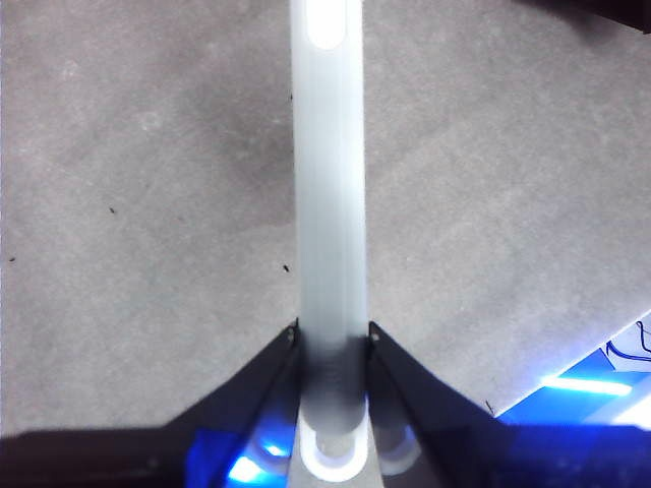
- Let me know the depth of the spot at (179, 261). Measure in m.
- Somewhere near 0.309m.
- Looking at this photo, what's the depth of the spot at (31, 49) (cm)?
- That's 33.2cm.
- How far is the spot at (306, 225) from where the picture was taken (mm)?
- I'd say 113mm.
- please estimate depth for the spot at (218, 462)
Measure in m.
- About 0.065m from the camera.
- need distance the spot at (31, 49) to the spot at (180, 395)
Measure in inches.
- Roughly 10.6in.
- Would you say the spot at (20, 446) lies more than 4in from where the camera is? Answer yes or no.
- No
